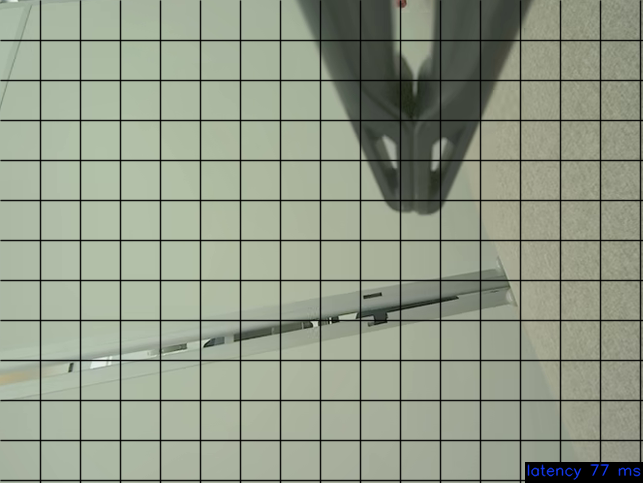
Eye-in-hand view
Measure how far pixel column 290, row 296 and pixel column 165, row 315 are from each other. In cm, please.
19.8 centimeters.
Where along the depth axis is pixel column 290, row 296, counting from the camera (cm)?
82.0 centimeters.
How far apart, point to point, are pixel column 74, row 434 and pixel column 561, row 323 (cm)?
70.7 centimeters.
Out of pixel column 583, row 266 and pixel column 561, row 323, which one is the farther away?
Pixel column 561, row 323.
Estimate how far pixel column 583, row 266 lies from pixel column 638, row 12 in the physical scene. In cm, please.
16.0 centimeters.
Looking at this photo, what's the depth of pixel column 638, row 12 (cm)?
20.0 centimeters.
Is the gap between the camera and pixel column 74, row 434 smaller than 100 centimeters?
Yes.
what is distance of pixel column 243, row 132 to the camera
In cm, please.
98.9 centimeters.
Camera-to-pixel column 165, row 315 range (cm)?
83.4 centimeters.
